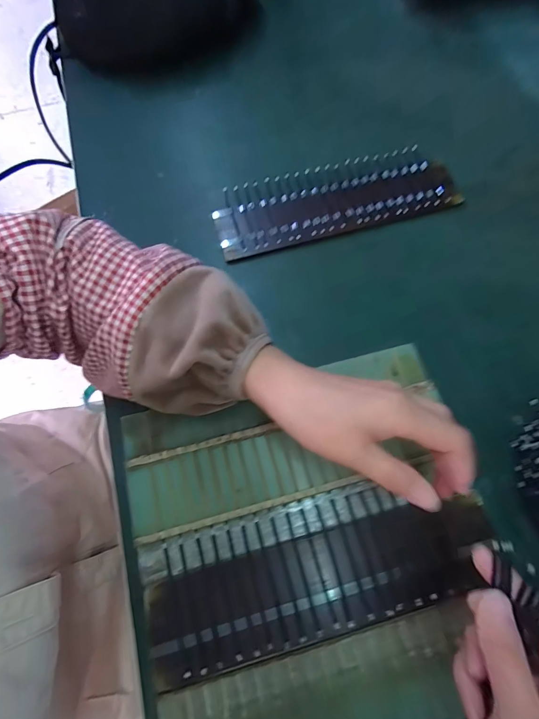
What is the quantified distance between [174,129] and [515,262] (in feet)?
1.67

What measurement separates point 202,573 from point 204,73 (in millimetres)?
588

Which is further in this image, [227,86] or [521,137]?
[227,86]

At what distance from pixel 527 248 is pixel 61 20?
2.046 ft

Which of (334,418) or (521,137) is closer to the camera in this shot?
(334,418)

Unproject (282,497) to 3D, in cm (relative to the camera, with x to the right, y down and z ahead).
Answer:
(1.0, 10.9, 26.5)

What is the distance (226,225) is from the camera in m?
0.35

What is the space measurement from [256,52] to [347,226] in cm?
30.5

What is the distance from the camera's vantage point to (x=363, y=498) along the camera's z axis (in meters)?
0.27

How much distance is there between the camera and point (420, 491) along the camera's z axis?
0.664 ft

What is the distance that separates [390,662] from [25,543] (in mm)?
256

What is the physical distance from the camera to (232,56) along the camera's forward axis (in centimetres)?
45.5

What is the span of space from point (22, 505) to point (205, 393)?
0.461 feet

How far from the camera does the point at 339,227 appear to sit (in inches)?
13.88

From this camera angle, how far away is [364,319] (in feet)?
1.11

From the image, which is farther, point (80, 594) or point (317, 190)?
point (317, 190)

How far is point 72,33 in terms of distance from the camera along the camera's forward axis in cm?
43.6

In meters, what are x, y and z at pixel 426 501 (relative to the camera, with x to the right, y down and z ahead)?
(0.094, 0.086, 0.202)

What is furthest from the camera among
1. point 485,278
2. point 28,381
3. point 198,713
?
point 28,381

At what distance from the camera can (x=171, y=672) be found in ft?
0.76

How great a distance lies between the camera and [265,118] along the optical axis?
0.54 meters

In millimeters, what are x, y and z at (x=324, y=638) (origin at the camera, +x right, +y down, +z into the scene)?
(39, 199, 239)

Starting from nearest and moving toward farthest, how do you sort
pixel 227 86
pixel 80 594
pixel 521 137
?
pixel 80 594 → pixel 521 137 → pixel 227 86
